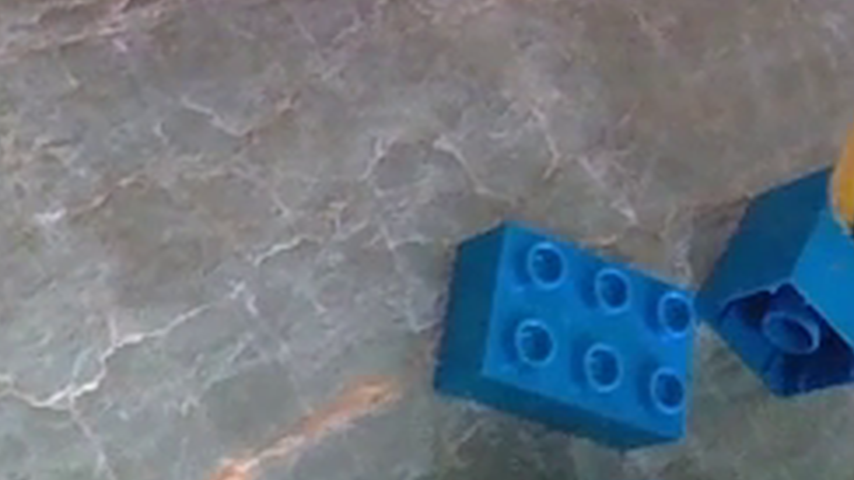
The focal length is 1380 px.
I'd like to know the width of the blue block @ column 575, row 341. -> 3.4 cm
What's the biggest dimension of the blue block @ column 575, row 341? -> 5.0 cm
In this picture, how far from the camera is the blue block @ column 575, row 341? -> 27.0 cm
